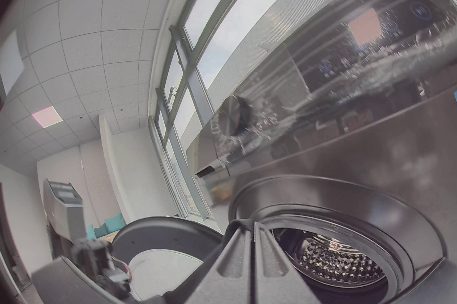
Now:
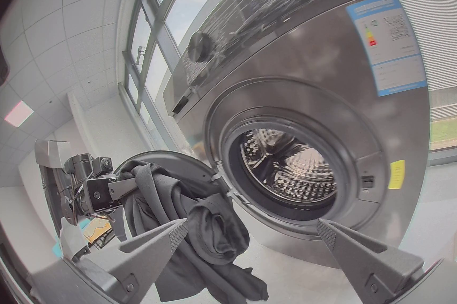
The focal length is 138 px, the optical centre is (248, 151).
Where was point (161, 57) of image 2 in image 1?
[190, 99]
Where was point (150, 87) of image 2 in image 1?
[178, 125]
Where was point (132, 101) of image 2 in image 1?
[160, 135]
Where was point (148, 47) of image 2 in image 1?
[179, 89]
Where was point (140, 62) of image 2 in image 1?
[171, 101]
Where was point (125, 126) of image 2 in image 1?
[149, 157]
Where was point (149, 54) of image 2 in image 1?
[180, 96]
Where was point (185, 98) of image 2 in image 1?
[211, 168]
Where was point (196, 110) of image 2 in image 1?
[222, 185]
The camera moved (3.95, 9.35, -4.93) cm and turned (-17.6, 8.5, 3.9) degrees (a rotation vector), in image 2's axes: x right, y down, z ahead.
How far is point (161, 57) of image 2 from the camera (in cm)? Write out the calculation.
Match in image 1: (190, 99)
Lens distortion: too large to triangulate
Depth ≈ 138.3 cm
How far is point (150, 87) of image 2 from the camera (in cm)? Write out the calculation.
Match in image 1: (178, 125)
Lens distortion: too large to triangulate
Depth ≈ 194.2 cm
